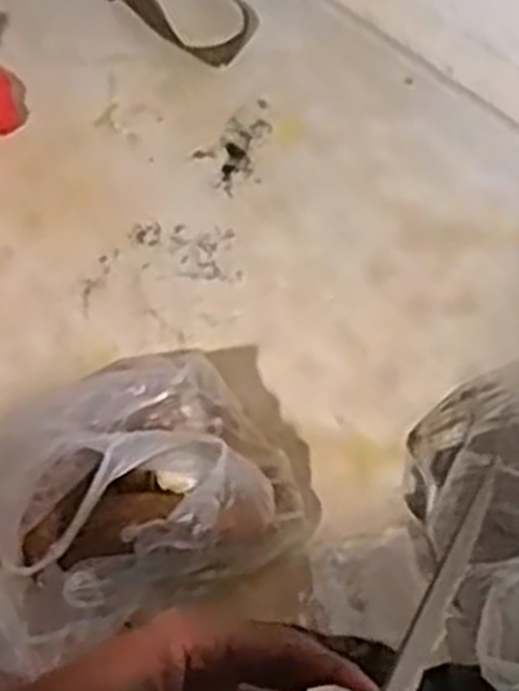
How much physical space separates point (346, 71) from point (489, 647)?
1.966 ft

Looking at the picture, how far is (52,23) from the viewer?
101.4cm

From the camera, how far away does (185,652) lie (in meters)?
0.398

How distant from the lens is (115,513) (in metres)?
0.721

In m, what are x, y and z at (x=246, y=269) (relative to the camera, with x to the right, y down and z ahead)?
(-0.012, -0.061, 0.874)

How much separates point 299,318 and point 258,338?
0.125ft

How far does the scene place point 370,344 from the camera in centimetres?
84.2

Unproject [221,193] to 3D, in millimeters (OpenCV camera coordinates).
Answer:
(-35, -130, 915)

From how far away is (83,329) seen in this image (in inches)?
33.38

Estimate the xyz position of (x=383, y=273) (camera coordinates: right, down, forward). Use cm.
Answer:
(10.3, -5.7, 87.3)

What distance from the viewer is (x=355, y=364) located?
0.837m

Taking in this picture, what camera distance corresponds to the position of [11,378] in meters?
0.818

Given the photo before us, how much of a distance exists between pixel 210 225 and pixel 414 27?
27.0cm

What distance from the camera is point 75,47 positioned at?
1.003m

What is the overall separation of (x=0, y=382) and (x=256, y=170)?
0.982 ft

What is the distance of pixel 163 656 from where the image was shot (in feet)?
1.297

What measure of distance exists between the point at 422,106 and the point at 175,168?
9.11 inches
